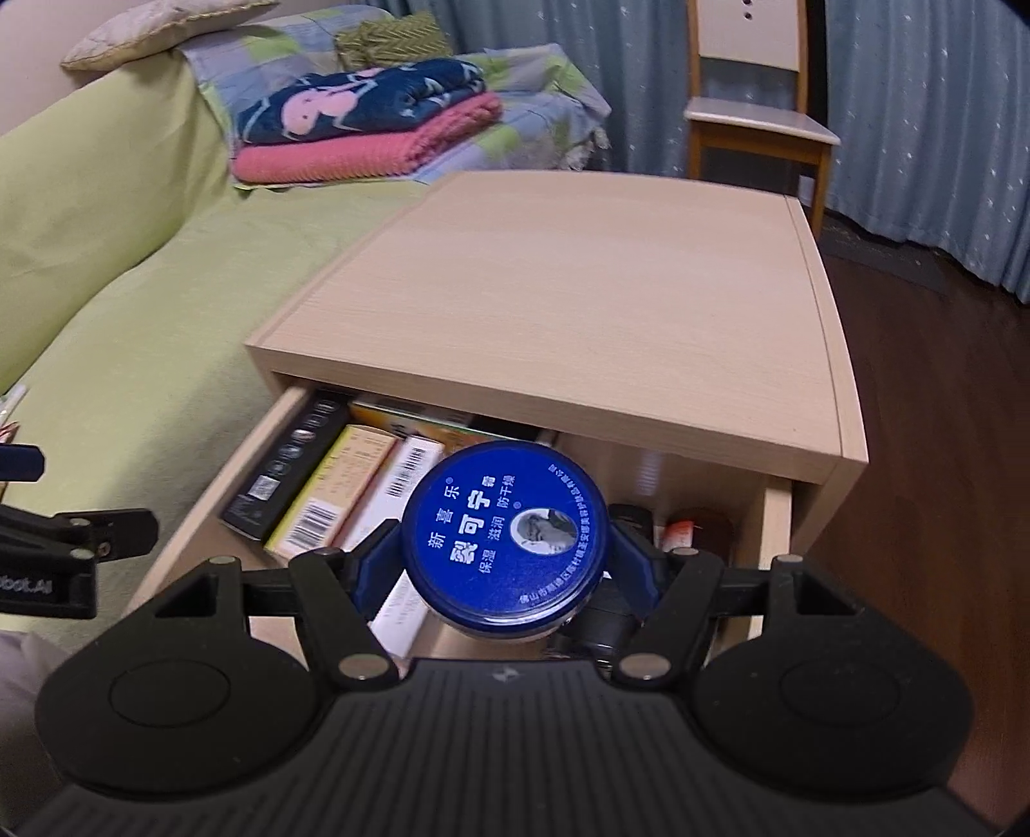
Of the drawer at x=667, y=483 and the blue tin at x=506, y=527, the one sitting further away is the drawer.
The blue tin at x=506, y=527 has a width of 5.5 centimeters.
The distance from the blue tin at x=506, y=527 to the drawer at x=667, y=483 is 17.4 centimeters.
